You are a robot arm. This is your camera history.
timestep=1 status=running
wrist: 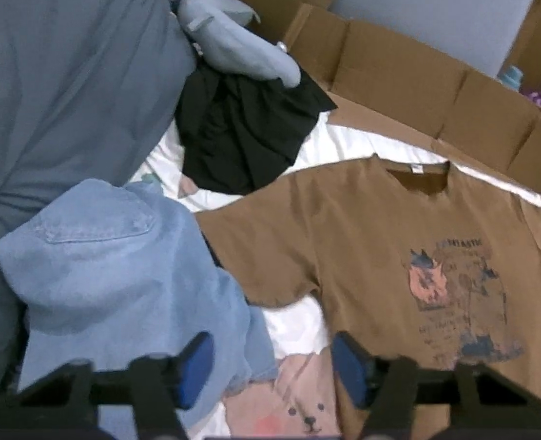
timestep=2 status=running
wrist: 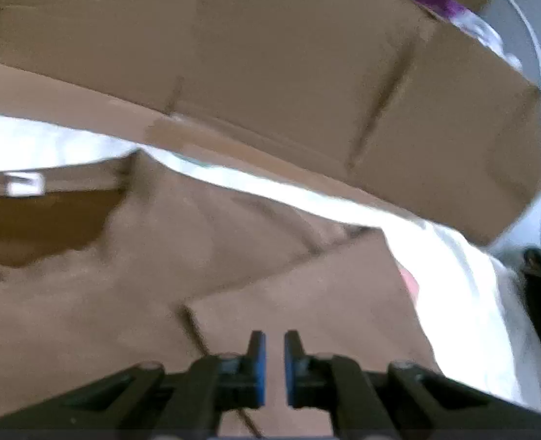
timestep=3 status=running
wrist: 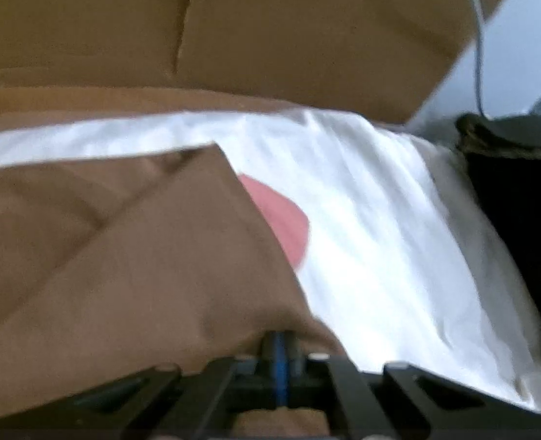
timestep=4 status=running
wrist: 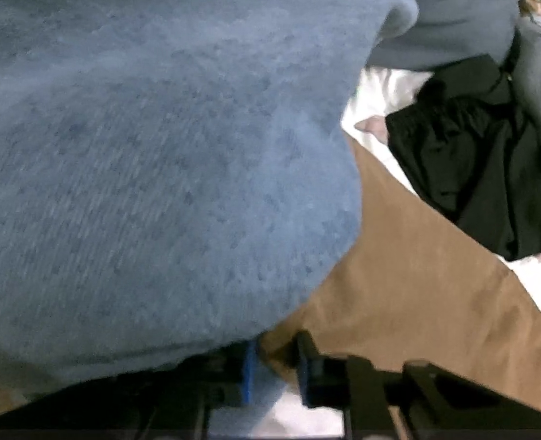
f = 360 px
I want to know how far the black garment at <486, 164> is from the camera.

~301 mm

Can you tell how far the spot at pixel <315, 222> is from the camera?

~93 mm

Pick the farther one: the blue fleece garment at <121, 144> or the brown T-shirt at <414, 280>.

the brown T-shirt

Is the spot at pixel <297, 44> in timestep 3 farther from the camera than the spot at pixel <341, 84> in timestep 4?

yep

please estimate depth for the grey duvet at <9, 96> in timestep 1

~313 mm

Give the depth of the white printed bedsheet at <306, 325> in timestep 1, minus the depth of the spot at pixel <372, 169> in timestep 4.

239 mm

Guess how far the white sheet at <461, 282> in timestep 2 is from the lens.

~319 mm

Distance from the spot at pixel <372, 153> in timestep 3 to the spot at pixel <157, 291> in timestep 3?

~168 mm

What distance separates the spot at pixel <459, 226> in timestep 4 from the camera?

~287 mm

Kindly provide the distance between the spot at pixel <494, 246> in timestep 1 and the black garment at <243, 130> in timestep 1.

~525 mm

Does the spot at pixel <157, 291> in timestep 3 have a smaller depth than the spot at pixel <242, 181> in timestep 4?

nope

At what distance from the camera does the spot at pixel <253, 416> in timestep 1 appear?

~390 mm

